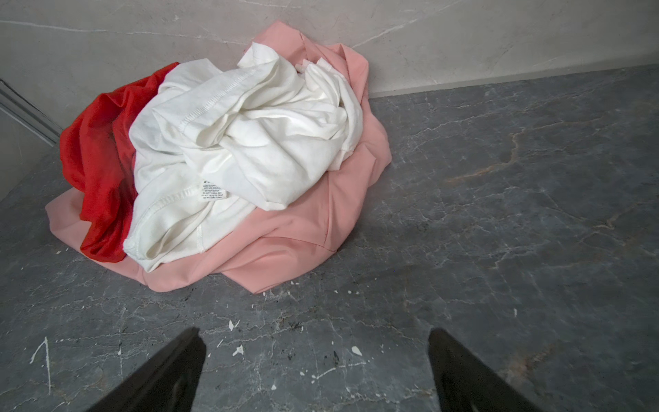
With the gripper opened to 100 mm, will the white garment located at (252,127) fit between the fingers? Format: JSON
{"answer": false}
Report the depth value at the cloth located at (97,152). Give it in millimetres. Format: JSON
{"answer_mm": 254}
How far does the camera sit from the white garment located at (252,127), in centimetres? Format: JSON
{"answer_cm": 22.2}
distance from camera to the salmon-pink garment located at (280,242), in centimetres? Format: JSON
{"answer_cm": 22.6}
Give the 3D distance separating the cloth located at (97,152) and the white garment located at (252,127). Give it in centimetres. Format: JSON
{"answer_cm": 18.4}
